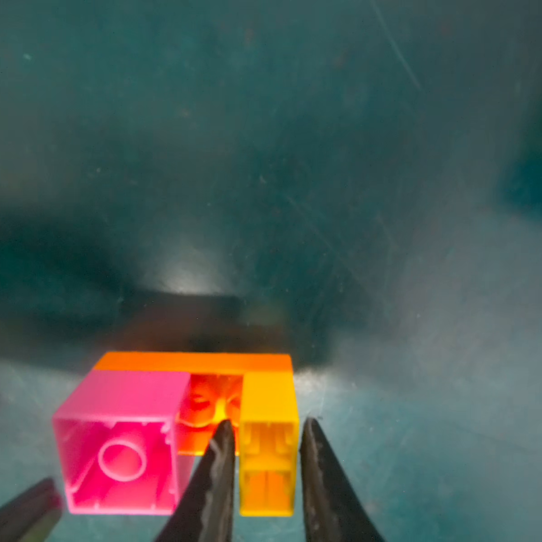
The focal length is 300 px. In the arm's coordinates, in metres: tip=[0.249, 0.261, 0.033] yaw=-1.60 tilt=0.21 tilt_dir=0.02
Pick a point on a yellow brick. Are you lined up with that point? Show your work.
Yellow brick: pixel (268, 399)
Where the gripper would land: (264, 437)
Error right in the picture ~ 0.002 m
Error up in the picture ~ 0.016 m
Picture right, in the arm's axes = (cos(yaw), sin(yaw)) = (cos(-1.60), sin(-1.60)) = (-0.029, -1.000)
Picture up, in the arm's axes = (-sin(yaw), cos(yaw)) = (1.000, -0.029)
Move = error right * picture right + error up * picture up = 0.002 * (-0.029, -1.000) + 0.016 * (1.000, -0.029) = (0.016, -0.002) m
Target = tip + move = (0.249, 0.261) + (0.016, -0.002) = (0.265, 0.259) m
Length of the move = sqrt(0.016**2 + (-0.002)**2) = 0.016 m
Lined up (within 0.02 m)? 0.016 < 0.02, so yes
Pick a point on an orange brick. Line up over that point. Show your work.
Orange brick: pixel (195, 361)
Where the gripper would land: (264, 437)
Error right in the picture ~ -0.023 m
Error up in the picture ~ 0.019 m
Picture right, in the arm's axes = (cos(yaw), sin(yaw)) = (cos(-1.60), sin(-1.60)) = (-0.029, -1.000)
Picture up, in the arm's axes = (-sin(yaw), cos(yaw)) = (1.000, -0.029)
Move = error right * picture right + error up * picture up = -0.023 * (-0.029, -1.000) + 0.019 * (1.000, -0.029) = (0.020, 0.022) m
Target = tip + move = (0.249, 0.261) + (0.020, 0.022) = (0.269, 0.283) m
Length of the move = sqrt(0.020**2 + 0.022**2) = 0.030 m
Lined up to begin with (within 0.02 m)? 0.030 >= 0.02, so no
